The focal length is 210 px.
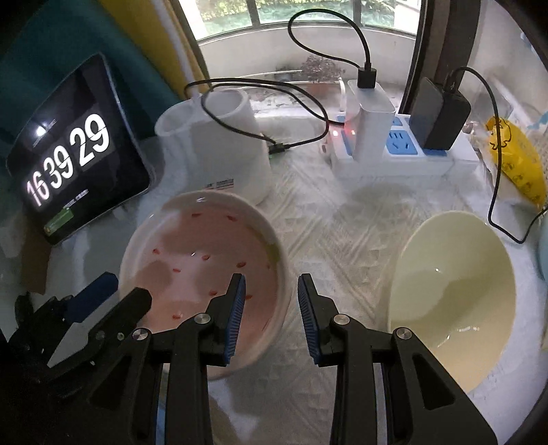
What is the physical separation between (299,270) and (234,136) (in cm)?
12.4

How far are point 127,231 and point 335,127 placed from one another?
0.252 meters

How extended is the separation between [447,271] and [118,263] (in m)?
0.336

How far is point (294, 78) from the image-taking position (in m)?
1.268

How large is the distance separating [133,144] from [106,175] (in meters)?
0.053

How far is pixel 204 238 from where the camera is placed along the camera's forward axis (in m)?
0.158

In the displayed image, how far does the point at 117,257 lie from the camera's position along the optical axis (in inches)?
7.58

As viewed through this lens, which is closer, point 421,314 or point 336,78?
point 421,314

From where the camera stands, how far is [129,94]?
0.156 metres

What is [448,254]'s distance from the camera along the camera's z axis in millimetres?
121

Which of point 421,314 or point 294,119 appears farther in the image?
point 294,119

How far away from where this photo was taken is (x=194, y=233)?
6.15 inches

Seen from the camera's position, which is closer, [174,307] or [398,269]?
[398,269]

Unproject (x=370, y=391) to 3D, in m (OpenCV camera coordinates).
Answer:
(0.029, 0.049, 0.042)

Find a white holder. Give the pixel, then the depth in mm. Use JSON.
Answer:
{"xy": [219, 147], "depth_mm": 173}

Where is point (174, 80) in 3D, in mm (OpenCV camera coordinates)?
(-101, -151, 167)

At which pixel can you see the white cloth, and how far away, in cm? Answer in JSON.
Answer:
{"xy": [319, 219], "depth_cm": 18.0}

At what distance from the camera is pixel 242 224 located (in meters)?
0.144

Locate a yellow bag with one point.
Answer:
(517, 164)

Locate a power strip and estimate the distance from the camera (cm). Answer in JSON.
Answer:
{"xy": [401, 151], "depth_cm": 16.5}

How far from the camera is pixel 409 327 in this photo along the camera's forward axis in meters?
0.128
